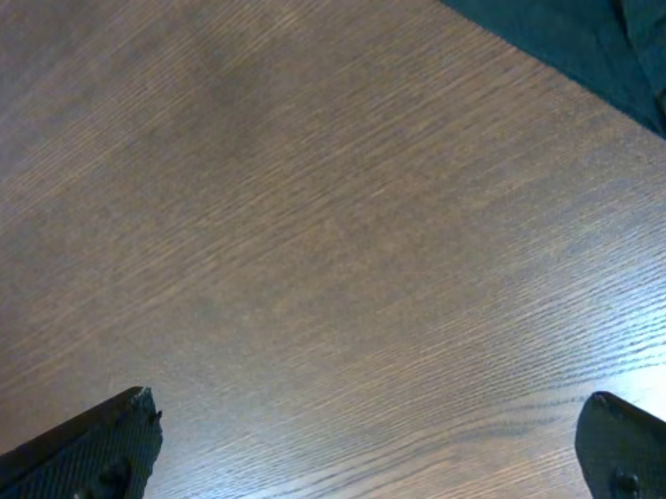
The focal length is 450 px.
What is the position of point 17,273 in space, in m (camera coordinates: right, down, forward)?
(-0.223, 0.017, 0.336)

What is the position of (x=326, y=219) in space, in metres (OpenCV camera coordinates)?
(-0.003, -0.018, 0.273)

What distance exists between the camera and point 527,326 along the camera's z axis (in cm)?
25.4

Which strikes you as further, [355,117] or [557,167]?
[355,117]

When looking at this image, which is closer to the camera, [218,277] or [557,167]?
[557,167]

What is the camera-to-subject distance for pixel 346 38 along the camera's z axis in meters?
0.254

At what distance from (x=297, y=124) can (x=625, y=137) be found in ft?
0.595

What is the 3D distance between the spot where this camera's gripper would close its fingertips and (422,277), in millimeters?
177

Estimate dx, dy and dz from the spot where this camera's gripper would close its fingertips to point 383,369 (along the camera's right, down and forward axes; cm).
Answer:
(2.5, 4.0, 18.5)

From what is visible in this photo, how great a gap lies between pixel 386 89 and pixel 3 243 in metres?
0.288

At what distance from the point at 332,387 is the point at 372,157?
0.482ft

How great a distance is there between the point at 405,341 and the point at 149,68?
231mm

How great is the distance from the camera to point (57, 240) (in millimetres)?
323

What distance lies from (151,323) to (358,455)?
164 mm

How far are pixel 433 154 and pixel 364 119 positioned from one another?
45 mm

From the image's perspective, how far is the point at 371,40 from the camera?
0.251 m

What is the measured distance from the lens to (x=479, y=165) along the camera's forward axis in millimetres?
247

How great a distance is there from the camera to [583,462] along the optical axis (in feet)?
0.293

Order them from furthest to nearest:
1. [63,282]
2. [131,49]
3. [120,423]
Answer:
[63,282]
[131,49]
[120,423]

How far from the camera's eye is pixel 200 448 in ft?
1.055

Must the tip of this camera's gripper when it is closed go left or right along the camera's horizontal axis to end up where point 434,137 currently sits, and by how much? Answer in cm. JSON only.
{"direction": "right", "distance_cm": 5.1}

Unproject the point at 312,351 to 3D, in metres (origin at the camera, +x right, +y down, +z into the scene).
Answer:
(-0.012, 0.065, 0.289)

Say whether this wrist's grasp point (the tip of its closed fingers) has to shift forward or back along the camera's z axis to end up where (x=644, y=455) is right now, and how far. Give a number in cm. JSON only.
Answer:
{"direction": "back", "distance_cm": 2.5}

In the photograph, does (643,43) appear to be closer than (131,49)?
Yes

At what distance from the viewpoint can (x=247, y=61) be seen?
27.0 centimetres

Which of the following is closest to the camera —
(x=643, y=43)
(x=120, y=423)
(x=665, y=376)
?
(x=120, y=423)

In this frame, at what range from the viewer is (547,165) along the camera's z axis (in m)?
0.238
